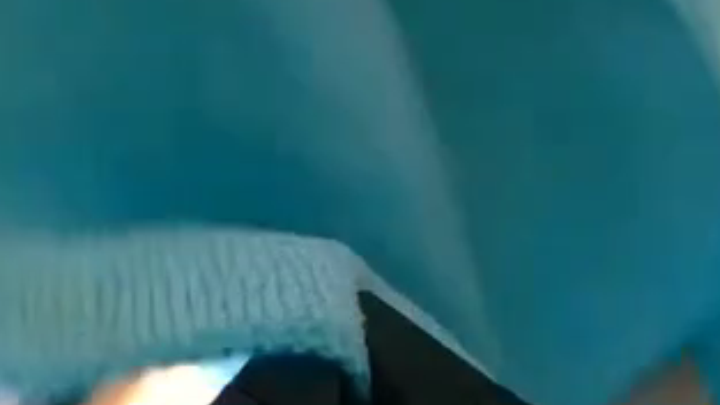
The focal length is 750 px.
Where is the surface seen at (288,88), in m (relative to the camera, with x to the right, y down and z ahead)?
(-0.010, -0.015, 0.100)

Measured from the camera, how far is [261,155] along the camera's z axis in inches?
4.01

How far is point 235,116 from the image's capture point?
0.328ft

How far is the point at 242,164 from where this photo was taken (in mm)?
102

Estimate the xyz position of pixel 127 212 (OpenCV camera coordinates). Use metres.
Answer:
(-0.032, 0.001, 0.100)

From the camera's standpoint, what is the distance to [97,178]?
0.098 metres

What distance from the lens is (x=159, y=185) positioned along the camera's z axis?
3.97 inches

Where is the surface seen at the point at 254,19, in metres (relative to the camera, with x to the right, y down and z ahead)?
(-0.014, -0.024, 0.098)

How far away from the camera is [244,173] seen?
4.03 inches

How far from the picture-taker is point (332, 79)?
0.102 meters

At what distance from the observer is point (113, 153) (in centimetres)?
9.8

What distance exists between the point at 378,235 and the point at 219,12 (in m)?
0.038

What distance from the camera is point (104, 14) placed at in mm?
94
